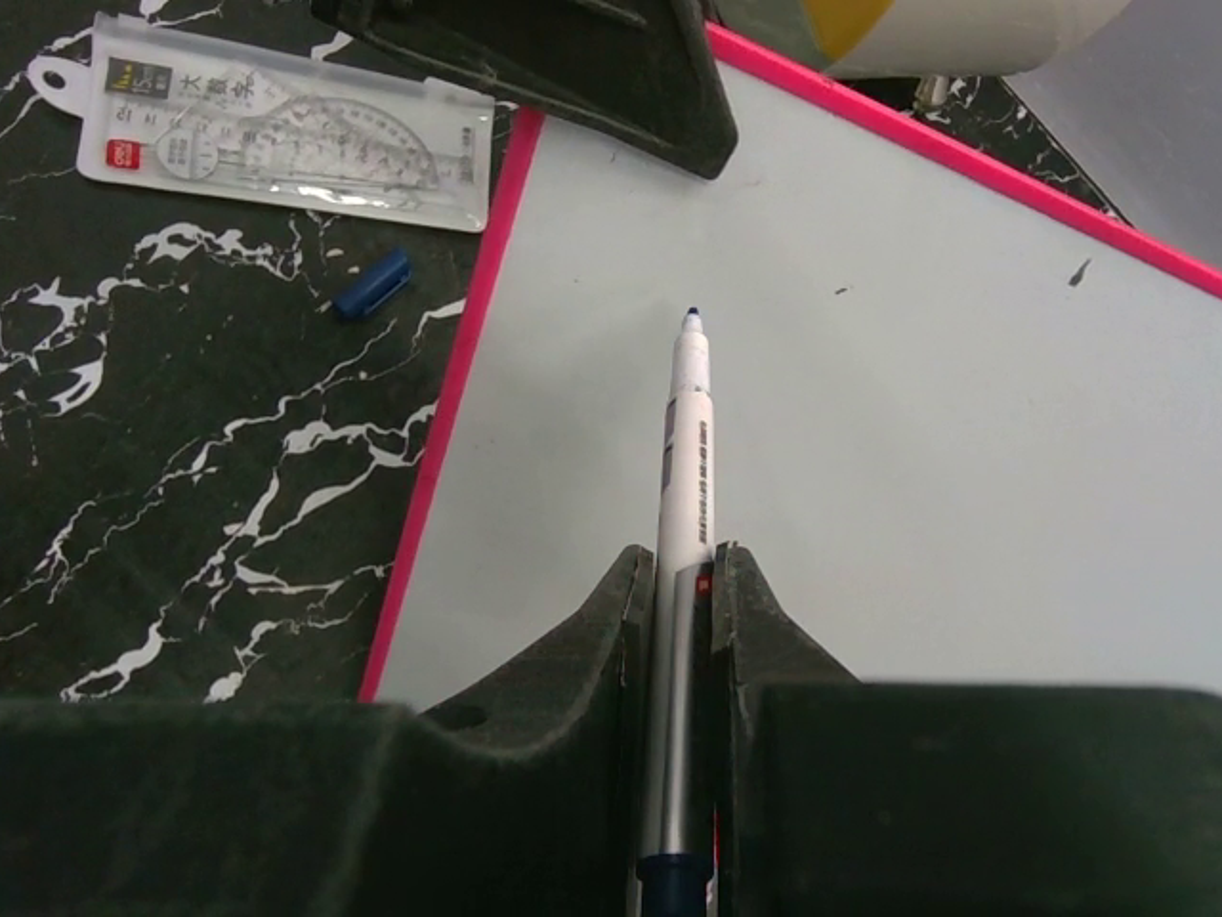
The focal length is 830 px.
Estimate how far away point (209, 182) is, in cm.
37.5
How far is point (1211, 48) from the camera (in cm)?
52.4
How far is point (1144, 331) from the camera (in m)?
0.223
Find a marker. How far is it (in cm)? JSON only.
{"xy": [674, 816], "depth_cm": 10.3}
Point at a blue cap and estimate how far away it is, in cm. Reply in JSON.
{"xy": [380, 281], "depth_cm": 39.0}
